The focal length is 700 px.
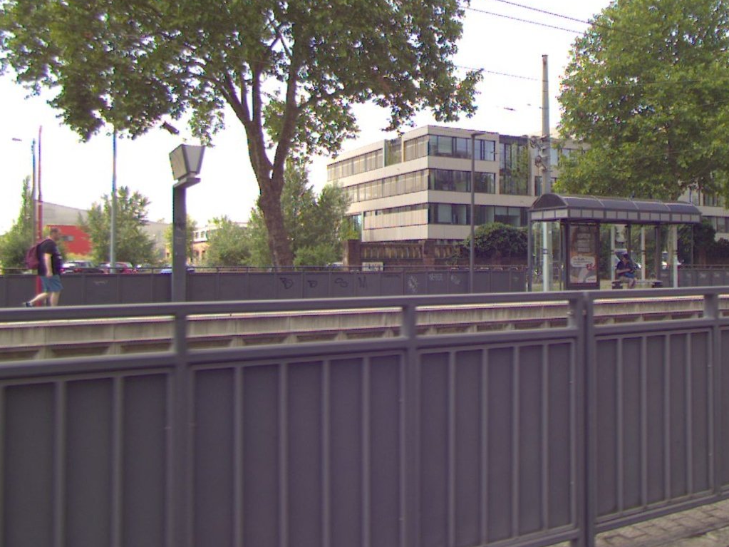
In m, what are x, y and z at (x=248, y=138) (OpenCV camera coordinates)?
(-4.55, -5.17, 28.32)

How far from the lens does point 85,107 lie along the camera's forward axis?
2252 cm

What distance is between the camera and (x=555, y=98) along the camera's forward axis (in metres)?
37.0

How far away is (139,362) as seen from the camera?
1142 cm

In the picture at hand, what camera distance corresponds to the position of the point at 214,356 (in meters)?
11.9

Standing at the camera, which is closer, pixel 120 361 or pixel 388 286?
pixel 120 361

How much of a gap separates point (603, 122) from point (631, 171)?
2.84 m

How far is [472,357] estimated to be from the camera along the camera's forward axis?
7.14 m

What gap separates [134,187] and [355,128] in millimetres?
49008

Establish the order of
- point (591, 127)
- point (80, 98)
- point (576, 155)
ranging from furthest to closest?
point (576, 155) → point (591, 127) → point (80, 98)

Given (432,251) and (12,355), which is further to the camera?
(432,251)

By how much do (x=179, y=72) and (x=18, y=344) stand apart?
13453mm

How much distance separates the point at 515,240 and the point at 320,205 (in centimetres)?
1484

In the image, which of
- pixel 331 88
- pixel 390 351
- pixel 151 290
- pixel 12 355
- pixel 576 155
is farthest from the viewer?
pixel 576 155

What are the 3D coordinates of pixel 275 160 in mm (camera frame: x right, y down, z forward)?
(-3340, -4149, 27154)

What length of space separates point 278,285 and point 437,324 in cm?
482

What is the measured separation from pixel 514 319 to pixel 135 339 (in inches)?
308

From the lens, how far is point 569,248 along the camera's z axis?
21476mm

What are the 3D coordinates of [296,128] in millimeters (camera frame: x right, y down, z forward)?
(-2796, -5837, 29507)

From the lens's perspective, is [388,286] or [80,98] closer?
[388,286]

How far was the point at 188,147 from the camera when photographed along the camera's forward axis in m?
14.9

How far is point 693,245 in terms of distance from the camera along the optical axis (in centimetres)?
5011

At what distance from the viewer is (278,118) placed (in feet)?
104
